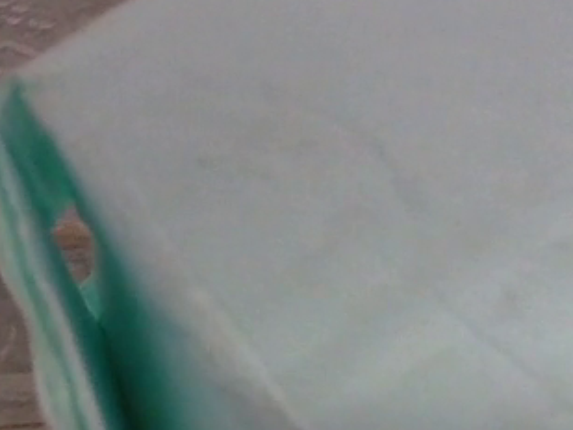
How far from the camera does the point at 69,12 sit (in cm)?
14.6

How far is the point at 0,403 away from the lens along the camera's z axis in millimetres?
125

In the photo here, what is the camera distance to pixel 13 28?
5.59 inches

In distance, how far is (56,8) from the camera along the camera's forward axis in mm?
146
